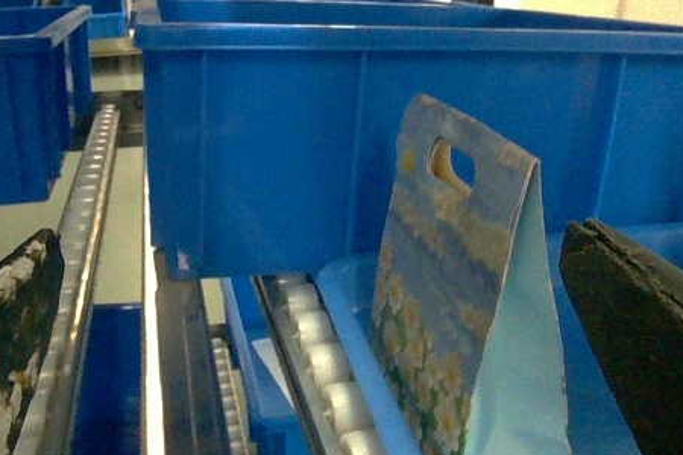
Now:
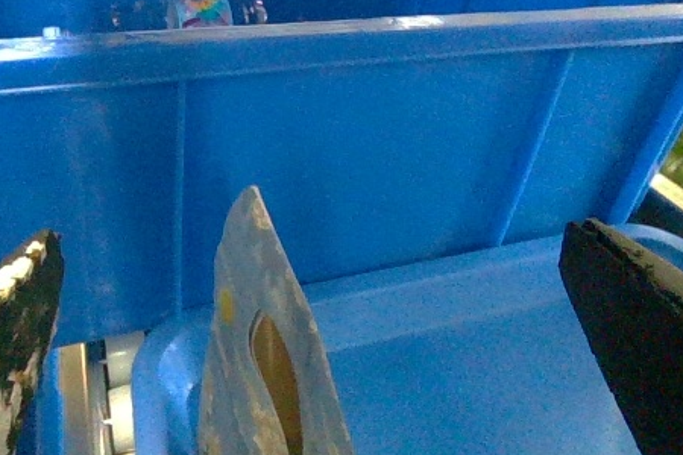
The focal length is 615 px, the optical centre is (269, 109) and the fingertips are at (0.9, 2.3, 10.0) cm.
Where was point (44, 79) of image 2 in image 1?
[287, 42]
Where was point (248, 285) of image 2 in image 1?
[425, 134]
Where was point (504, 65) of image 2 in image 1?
[577, 66]
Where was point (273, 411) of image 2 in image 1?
[450, 188]
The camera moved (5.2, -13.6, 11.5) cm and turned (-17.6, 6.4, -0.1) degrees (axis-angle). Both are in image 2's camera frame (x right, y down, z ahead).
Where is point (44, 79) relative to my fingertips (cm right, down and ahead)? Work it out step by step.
Match in image 1: (287, 42)
Lens distortion: small
Corrected for the turn = (287, 42) rotated by (17.6, -6.4, 0.1) degrees = (216, -163)
Shift in y = -163 - 79 = -242 px
Pixels from centre = -163 - 109 = -272 px
Depth = (focal length * move down - pixels from centre * move ahead) / shift = (615 * (-13.6) - (-272) * 11.5) / (-242) = (-8364 - (-3128)) / (-242) = -5236 / (-242) = 21.6 cm
Right of the camera = (x - centre x) * depth / focal length = (44 - 269) * 21.6 / 615 = -7.9 cm
Down from the camera = (y - centre y) * depth / focal length = (79 - 109) * 21.6 / 615 = -1.1 cm
Offset = (right, down, depth) - fingertips = (-7.9, -1.1, 21.6) - (0.9, 2.3, 10.0) = (-8.8, -3.4, 11.6) cm
Is that point where the fingertips would close? no
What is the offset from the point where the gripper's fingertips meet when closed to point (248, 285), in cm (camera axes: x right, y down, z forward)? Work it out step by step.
Match in image 1: (425, 134)
Lens distortion: small
Corrected for the turn = (425, 134) rotated by (17.6, -6.4, 0.1) degrees = (357, -57)
Shift in y = -57 - 285 = -342 px
Pixels from centre = -57 - 109 = -166 px
Depth = (focal length * move down - pixels from centre * move ahead) / shift = (615 * (-13.6) - (-166) * 11.5) / (-342) = (-8364 - (-1909)) / (-342) = -6455 / (-342) = 18.9 cm
Right of the camera = (x - centre x) * depth / focal length = (248 - 269) * 18.9 / 615 = -0.6 cm
Down from the camera = (y - centre y) * depth / focal length = (285 - 109) * 18.9 / 615 = 5.4 cm
Offset = (right, down, depth) - fingertips = (-0.6, 5.4, 18.9) - (0.9, 2.3, 10.0) = (-1.5, 3.1, 8.9) cm
Is that point where the fingertips would close? no
